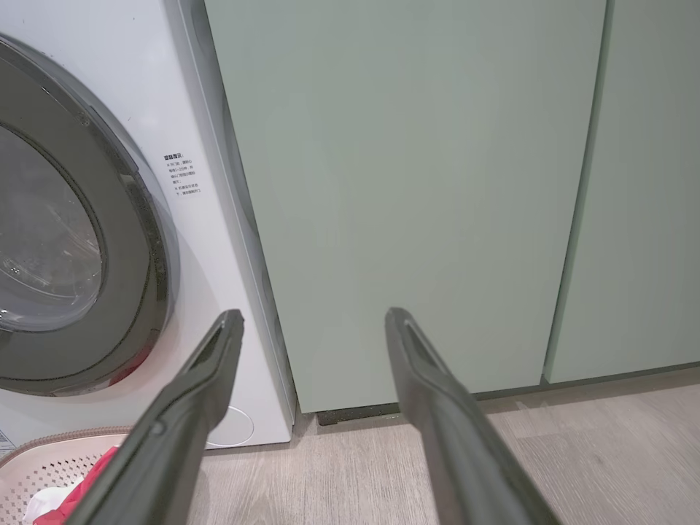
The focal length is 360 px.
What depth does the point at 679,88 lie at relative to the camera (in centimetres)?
45.1

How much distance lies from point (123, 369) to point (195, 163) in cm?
30.9

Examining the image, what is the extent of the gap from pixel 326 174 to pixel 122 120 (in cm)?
23.8

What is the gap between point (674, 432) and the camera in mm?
618

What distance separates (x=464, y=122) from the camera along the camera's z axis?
1.451ft

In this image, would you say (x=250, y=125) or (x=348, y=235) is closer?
(x=250, y=125)

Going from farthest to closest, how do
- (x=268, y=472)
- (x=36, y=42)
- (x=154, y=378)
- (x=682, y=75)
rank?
1. (x=268, y=472)
2. (x=154, y=378)
3. (x=682, y=75)
4. (x=36, y=42)

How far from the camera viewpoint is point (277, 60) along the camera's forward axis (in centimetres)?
39.1

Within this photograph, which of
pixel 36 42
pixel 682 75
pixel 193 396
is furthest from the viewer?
pixel 682 75

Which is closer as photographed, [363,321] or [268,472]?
[363,321]

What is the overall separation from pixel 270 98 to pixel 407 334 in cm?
38.4

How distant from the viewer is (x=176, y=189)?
0.419 metres

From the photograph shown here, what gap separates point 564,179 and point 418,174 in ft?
0.621

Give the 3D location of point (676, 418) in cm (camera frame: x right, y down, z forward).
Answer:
(57.9, 27.6, 64.4)

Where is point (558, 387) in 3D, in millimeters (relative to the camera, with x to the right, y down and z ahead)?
(387, 234, 682)

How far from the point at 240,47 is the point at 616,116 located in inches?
17.36

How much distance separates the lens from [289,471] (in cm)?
60.6

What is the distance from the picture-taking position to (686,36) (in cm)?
42.7

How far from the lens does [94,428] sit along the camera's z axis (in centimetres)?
57.4

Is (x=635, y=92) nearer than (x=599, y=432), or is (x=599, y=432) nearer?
(x=635, y=92)

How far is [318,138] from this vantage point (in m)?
0.429

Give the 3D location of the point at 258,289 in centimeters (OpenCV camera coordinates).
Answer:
(-13.2, 3.9, 50.4)

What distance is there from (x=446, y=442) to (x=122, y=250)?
463 millimetres
